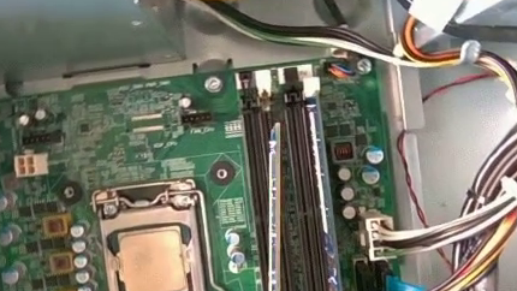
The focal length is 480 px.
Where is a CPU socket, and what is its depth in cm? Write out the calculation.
Pixel: (150, 223)
Endpoints: (106, 266), (208, 248)
Apparent span = √((208 − 106)² + (266 − 248)²) = 104 px
True span ≈ 4.9 cm
Depth = focal length × true span ÷ apparent span = 480 × 4.9 ÷ 104 = 22.6 cm
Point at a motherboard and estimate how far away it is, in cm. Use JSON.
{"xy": [73, 235], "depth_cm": 22.5}
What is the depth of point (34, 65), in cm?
20.9
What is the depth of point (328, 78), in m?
0.23
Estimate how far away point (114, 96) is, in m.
0.23
